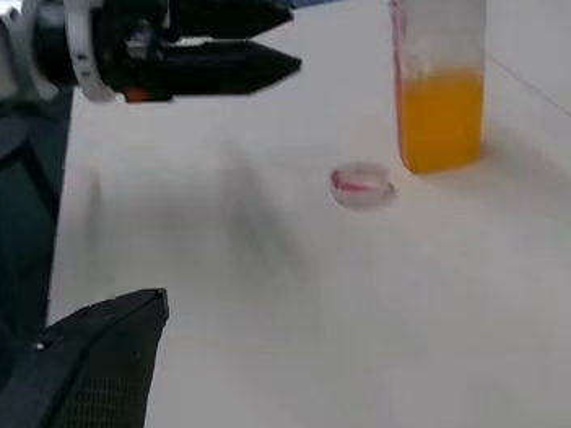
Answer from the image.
> In this picture, how far from the camera is the surface at (265, 192)? Answer in cm. Number only.
43.4
> Is the surface at (547, 184) less than 18 cm from the camera? Answer yes or no.
no
> Estimate the distance from the camera to the surface at (503, 209). Answer in cm. Number only.
38.5
> The surface at (267, 410) is how far from the camera? Answer in cm. Number only.
28.9
> Distance, the surface at (267, 410) to the surface at (251, 170)? Answer in cm. Number only.
20.9
> Could you check which is nearer to the camera, the surface at (251, 170) or the surface at (565, 266)?
surface at (565, 266)
